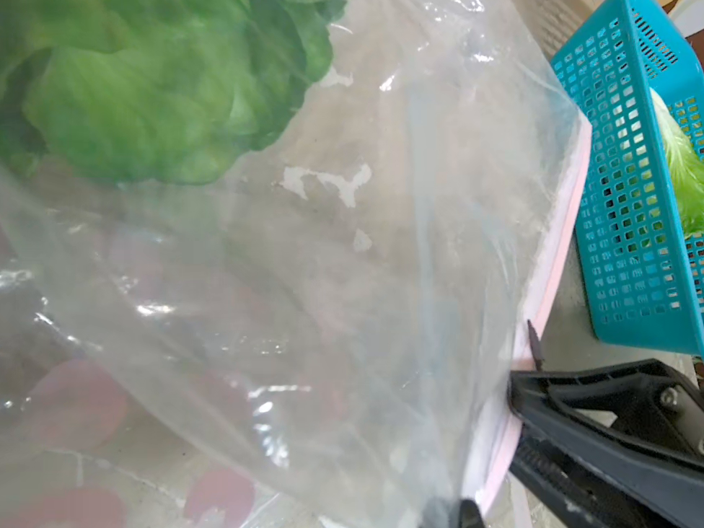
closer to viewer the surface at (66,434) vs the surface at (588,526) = The surface at (588,526)
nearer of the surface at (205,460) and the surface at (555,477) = The surface at (555,477)
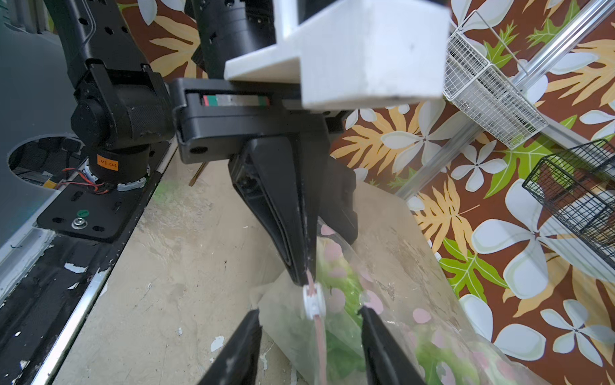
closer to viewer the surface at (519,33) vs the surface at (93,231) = The surface at (93,231)
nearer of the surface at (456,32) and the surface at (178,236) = The surface at (178,236)
